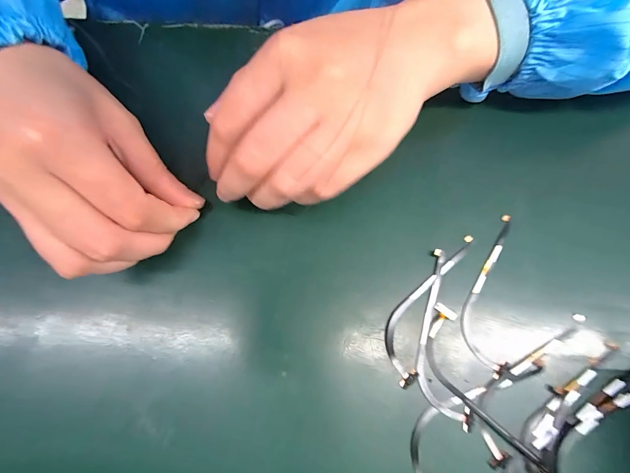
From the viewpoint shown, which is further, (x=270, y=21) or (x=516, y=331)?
(x=270, y=21)

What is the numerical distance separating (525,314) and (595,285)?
0.05 metres

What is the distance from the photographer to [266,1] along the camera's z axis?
232 mm

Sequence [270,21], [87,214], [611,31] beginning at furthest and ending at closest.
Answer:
[270,21], [611,31], [87,214]

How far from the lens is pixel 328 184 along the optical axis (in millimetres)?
150

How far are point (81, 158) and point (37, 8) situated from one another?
9.2cm

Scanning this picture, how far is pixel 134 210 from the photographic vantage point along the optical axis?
142mm

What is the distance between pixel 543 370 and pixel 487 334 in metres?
0.03

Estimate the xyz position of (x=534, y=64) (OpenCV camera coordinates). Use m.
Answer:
(0.118, -0.093, 0.178)

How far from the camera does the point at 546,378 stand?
167 mm

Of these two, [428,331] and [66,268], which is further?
[428,331]

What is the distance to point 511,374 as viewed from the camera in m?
0.17

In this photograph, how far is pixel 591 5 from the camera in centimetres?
15.9

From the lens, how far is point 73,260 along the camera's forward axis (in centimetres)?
14.2

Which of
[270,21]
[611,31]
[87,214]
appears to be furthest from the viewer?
[270,21]

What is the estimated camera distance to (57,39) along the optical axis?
161 mm

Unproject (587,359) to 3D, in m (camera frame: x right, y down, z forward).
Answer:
(0.139, 0.063, 0.169)

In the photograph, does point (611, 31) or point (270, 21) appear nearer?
point (611, 31)

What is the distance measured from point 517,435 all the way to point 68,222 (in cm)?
22.4

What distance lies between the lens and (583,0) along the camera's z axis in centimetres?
16.0

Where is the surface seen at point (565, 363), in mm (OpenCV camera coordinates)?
(128, 65, 169)

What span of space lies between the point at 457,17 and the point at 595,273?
165mm

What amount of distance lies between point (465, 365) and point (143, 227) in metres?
0.17
